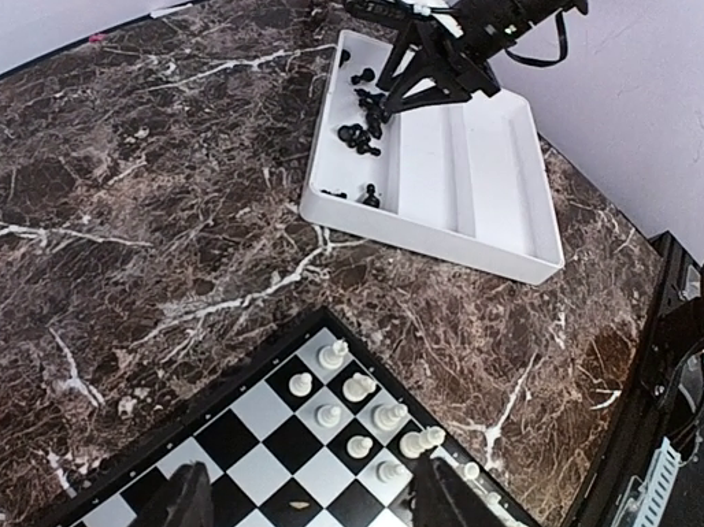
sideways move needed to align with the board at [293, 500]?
0.3 inches to the left
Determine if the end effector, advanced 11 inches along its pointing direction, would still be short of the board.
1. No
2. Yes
1. No
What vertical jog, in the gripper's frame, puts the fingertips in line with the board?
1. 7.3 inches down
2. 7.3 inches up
1. 7.3 inches down
